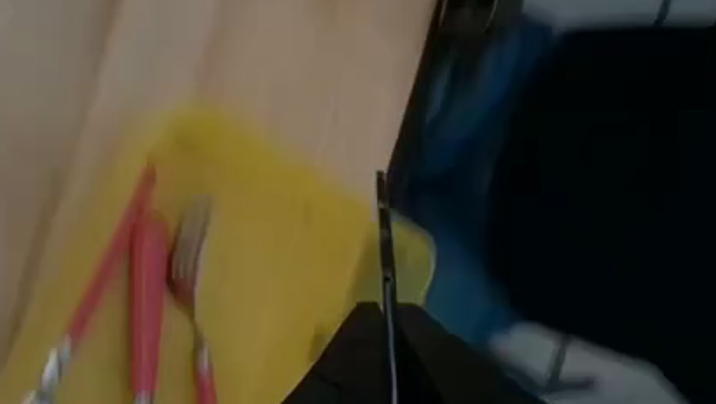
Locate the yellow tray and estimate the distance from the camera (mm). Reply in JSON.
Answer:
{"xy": [290, 266], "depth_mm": 363}

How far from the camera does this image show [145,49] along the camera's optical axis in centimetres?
29.2

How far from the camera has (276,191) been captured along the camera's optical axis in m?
0.351

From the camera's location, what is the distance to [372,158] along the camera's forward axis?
0.398m

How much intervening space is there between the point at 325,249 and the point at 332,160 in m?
0.060

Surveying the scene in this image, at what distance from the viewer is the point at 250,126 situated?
335 millimetres

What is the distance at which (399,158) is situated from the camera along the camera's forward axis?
1.361 feet

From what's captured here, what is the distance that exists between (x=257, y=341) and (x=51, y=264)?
0.433 feet

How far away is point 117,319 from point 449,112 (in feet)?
0.897

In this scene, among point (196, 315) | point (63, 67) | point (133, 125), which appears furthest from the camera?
point (196, 315)

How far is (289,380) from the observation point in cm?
37.3

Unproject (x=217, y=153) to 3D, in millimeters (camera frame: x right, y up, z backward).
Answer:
(-80, 28, -323)

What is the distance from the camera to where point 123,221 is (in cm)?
29.3

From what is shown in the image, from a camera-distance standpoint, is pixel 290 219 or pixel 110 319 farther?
pixel 290 219

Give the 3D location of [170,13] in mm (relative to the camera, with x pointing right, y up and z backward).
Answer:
(-98, 98, -298)

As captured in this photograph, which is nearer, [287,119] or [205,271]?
[205,271]

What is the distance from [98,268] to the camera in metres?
0.287

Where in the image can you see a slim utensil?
(388, 254)

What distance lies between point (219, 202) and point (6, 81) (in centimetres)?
12.0
